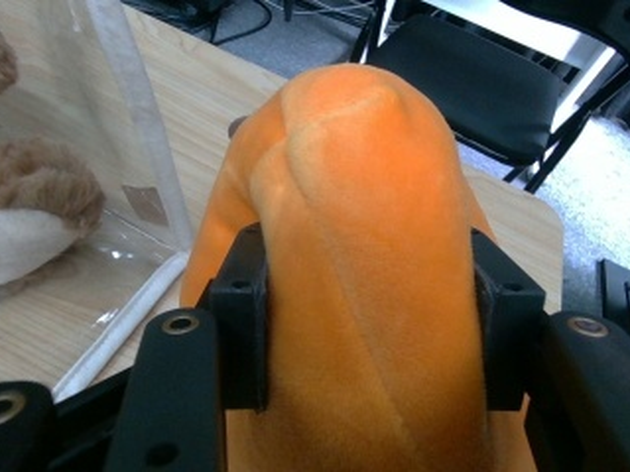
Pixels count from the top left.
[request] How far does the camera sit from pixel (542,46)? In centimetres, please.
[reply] Somewhere near 150.7 centimetres.
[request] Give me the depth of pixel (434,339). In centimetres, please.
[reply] Estimated at 7.3 centimetres.
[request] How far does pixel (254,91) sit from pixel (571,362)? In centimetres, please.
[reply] About 34.9 centimetres, straight-line.
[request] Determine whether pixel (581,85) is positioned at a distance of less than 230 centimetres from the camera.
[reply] yes
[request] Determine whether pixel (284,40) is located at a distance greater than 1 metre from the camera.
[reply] yes
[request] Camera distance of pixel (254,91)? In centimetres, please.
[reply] 36.8 centimetres or so.
